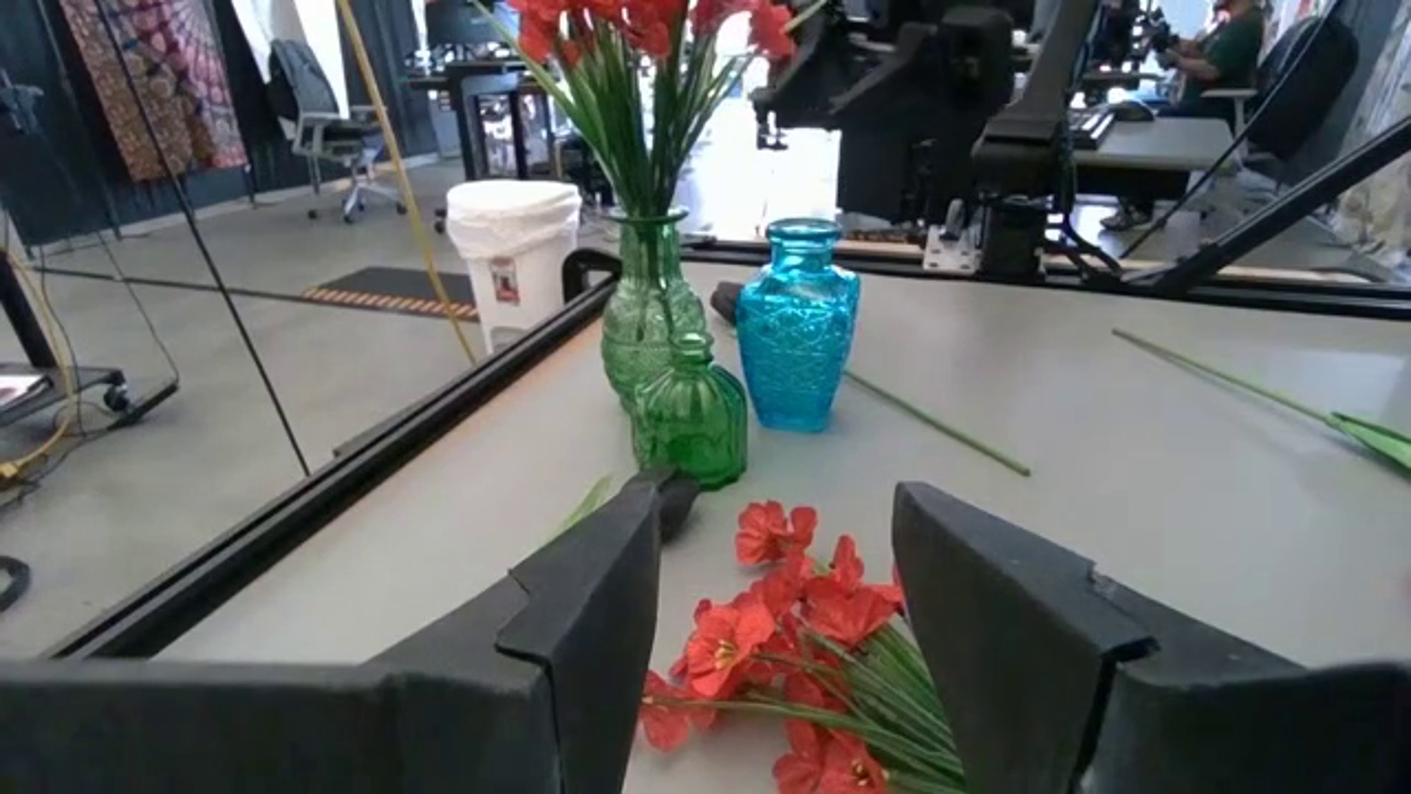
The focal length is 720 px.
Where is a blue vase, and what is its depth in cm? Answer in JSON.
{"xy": [796, 316], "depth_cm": 42.1}
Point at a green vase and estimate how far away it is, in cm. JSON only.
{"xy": [688, 409], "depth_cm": 39.4}
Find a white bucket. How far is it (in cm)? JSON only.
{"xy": [512, 219], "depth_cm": 205.7}
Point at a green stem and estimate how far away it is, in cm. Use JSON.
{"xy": [1286, 400], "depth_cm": 48.7}
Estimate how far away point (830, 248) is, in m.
0.429
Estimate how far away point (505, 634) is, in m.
0.063
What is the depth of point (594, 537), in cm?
8.5
